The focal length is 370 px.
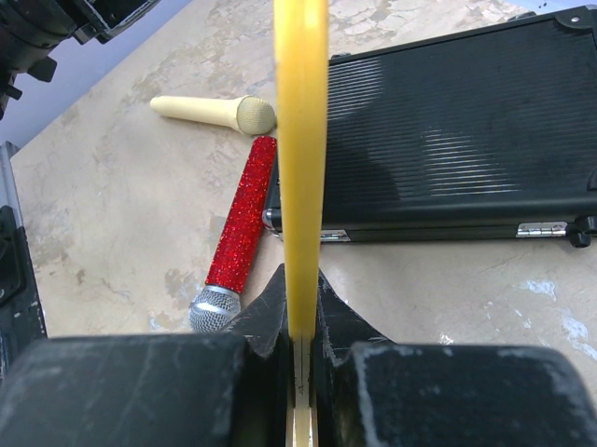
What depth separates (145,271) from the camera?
1.489 ft

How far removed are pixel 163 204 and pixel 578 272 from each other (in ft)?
1.51

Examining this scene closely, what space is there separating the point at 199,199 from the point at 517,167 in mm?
357

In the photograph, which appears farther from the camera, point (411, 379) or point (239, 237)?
point (239, 237)

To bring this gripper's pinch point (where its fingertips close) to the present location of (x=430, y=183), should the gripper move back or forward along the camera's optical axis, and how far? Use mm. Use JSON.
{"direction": "forward", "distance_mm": 147}

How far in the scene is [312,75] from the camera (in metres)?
0.05

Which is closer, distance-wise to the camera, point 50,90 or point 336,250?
point 336,250

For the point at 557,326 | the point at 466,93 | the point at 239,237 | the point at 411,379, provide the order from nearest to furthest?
1. the point at 411,379
2. the point at 557,326
3. the point at 466,93
4. the point at 239,237

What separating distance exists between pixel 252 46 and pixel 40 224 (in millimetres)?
442

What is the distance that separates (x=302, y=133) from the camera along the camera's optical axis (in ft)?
0.19

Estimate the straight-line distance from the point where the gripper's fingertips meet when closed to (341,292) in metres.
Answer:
0.21

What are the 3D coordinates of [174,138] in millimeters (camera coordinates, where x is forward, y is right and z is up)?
(547, -196, 136)

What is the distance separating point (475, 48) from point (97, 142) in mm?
587

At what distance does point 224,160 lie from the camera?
1.596 feet

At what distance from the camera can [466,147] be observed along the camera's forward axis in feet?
0.98

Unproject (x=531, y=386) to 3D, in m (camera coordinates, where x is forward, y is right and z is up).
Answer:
(0.031, 0.019, -0.013)

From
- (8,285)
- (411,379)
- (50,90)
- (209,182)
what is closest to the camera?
(411,379)

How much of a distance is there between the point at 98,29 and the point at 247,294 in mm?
263

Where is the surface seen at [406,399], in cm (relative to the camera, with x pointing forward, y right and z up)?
(3.0, 0.8, -1.4)

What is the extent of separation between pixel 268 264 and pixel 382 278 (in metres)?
0.12

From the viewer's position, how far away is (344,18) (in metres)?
0.52

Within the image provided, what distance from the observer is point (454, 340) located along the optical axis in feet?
0.11

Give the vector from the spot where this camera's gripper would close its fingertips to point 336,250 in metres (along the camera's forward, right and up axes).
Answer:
(0.219, 0.032, -0.004)

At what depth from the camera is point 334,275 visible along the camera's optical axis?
14.14 inches

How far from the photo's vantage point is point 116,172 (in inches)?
22.22

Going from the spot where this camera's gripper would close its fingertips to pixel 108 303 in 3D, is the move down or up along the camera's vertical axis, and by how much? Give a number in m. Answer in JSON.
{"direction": "down", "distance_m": 0.074}

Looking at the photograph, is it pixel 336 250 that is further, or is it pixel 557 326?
pixel 336 250
